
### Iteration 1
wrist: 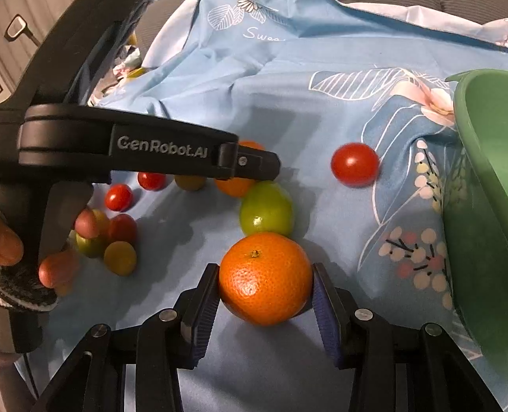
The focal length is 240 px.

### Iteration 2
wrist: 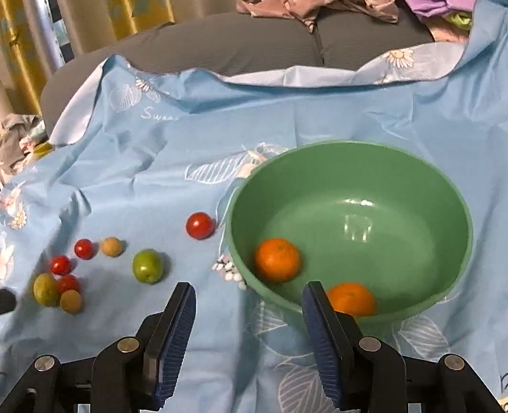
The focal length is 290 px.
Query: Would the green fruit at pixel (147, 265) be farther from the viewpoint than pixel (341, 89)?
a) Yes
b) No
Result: b
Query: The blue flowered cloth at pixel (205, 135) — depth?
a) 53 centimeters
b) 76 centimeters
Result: a
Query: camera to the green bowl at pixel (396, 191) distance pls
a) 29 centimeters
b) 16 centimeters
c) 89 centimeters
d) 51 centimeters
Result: a
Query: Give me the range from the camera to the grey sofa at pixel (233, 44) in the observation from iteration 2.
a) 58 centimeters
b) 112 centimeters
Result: a
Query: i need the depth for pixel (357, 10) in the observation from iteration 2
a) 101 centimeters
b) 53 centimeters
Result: b
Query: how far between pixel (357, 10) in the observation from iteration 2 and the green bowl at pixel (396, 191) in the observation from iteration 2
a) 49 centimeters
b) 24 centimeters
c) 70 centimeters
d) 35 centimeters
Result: a
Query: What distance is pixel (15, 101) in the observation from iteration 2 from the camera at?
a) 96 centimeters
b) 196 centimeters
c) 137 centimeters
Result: a
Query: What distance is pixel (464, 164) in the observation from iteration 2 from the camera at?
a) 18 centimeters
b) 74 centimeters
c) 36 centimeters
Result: c
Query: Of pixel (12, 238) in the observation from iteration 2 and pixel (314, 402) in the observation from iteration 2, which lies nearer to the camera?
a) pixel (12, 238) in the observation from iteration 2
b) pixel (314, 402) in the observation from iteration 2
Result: b
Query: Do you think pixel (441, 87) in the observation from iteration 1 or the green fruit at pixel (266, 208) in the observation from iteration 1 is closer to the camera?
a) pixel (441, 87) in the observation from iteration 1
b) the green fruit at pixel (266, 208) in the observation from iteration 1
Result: b
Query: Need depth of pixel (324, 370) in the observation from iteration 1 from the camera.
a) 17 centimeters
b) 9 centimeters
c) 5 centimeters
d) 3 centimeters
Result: b
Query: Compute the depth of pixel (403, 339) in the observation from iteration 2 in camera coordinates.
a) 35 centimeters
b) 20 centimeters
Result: b
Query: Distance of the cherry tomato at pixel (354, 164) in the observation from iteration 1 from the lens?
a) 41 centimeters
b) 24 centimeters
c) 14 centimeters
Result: c
